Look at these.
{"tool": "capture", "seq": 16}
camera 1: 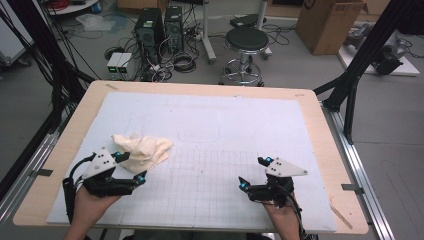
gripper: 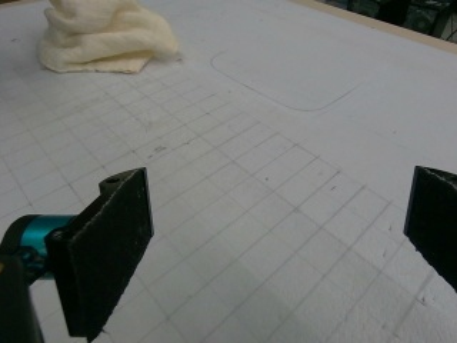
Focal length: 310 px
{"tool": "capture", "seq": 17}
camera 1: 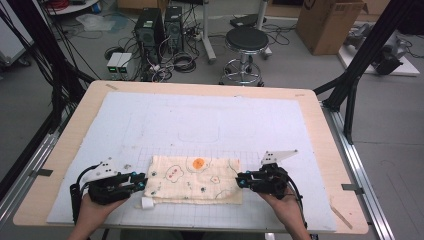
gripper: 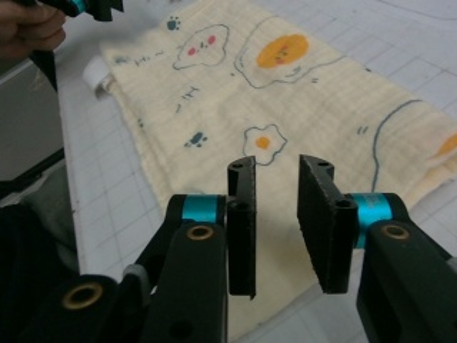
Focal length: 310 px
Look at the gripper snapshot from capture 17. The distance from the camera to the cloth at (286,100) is 198 millimetres.
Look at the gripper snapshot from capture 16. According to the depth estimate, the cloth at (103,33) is 314 millimetres from the camera.
